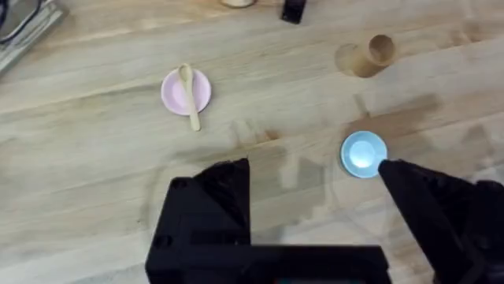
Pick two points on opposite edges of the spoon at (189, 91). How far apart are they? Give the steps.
Physical size ≈ 10.9 cm
Opposite edges: (183, 64), (199, 129)
Size in pixels = √((199 - 183)² + (129 - 64)²) = 67 px
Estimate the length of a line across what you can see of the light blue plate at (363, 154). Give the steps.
Physical size ≈ 8.0 cm
Opposite edges: (351, 174), (374, 133)
Size in pixels = √((374 - 351)² + (174 - 133)²) = 47 px
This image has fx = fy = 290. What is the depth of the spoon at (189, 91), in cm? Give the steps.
Depth = focal length · physical size / size in pixels = 290 · 10.9 / 67 = 47.2 cm
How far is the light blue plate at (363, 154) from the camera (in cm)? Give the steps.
Depth = focal length · physical size / size in pixels = 290 · 8.0 / 47 = 49.4 cm
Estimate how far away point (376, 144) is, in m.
0.487
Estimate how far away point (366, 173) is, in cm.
48.0
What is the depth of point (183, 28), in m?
0.483
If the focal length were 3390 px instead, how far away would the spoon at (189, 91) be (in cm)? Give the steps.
Depth = focal length · physical size / size in pixels = 3390 · 10.9 / 67 = 551.5 cm
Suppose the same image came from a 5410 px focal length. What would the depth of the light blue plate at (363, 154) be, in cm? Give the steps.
Depth = focal length · physical size / size in pixels = 5410 · 8.0 / 47 = 920.9 cm
